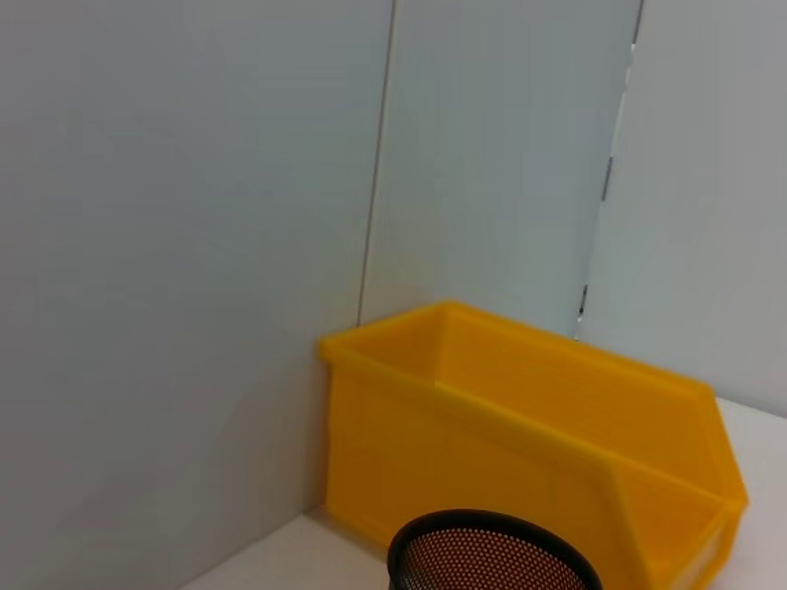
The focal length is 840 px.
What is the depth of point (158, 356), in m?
0.402
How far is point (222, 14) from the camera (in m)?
0.380
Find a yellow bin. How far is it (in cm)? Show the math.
Location: (464, 407)
Opposite edges: (330, 406), (744, 491)
Span in pixels = sqrt((744 - 330)**2 + (491 - 406)**2) = 423 px
Physical span ~ 24.1 cm
Depth = focal length * physical span / span in pixels = 840 * 24.1 / 423 = 47.9 cm
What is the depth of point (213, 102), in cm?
38.9
